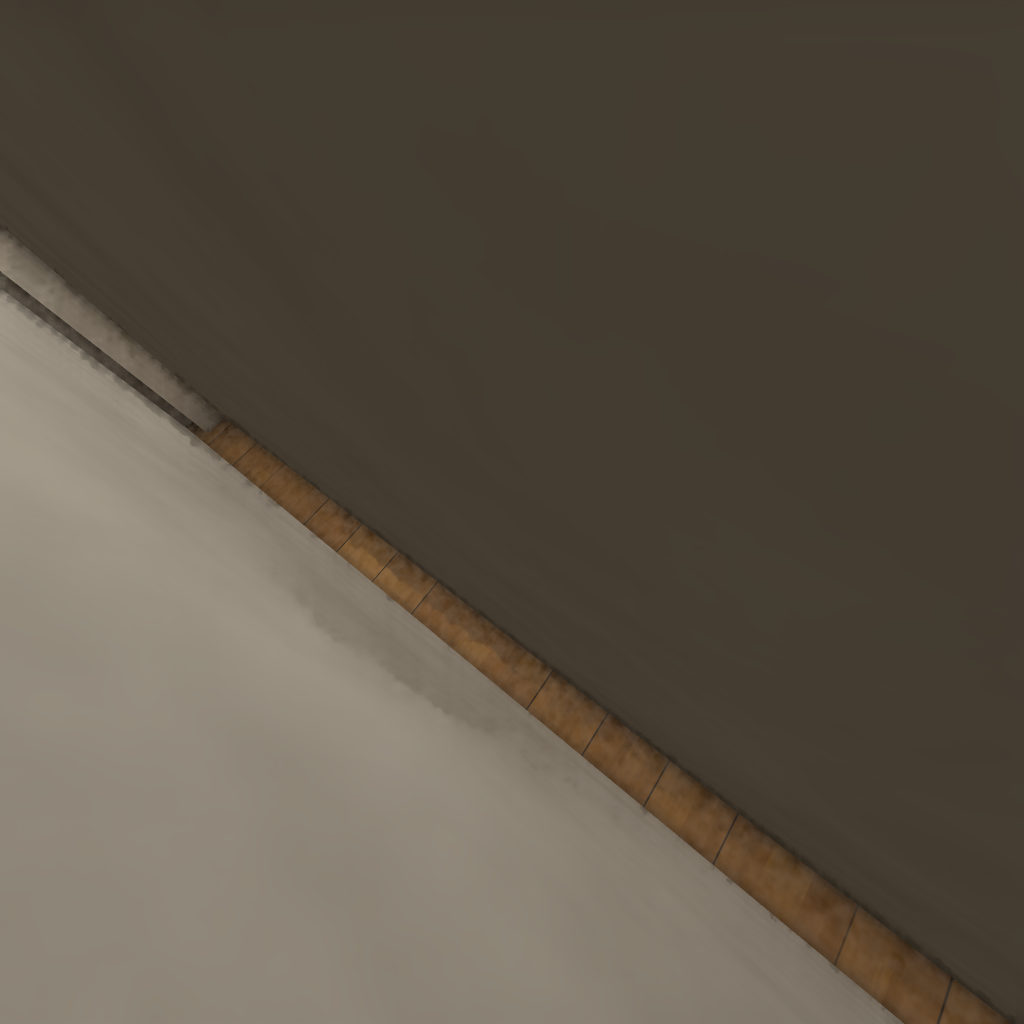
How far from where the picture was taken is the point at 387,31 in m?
0.097

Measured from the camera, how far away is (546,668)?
165.7 centimetres

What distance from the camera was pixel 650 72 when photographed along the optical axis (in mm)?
74

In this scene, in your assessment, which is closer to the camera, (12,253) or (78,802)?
(78,802)

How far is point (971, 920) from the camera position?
1.468 ft

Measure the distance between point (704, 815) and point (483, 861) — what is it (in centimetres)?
156.9

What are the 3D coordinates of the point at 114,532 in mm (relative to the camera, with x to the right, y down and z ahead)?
(-233, 12, 257)

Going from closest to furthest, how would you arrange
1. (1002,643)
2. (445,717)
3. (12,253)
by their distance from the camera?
(1002,643)
(445,717)
(12,253)

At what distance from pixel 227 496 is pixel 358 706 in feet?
2.414

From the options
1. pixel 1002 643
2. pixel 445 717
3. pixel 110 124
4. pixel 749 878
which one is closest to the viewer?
pixel 1002 643

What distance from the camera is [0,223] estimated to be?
4.698ft

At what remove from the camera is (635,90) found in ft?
0.253

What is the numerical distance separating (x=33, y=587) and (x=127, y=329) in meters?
2.061

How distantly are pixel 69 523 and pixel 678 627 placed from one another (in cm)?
35.6

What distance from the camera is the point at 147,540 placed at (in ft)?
0.937

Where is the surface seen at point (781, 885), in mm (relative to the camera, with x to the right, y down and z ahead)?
(808, 1120, 1310)

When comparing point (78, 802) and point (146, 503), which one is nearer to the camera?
point (78, 802)

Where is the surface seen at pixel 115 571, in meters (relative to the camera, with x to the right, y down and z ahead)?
(-0.192, 0.029, 0.212)

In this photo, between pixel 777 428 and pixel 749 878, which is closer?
pixel 777 428

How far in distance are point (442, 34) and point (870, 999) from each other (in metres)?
1.874

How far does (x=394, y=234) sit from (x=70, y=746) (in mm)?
176

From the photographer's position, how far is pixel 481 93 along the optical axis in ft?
0.311

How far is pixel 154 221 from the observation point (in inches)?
12.73
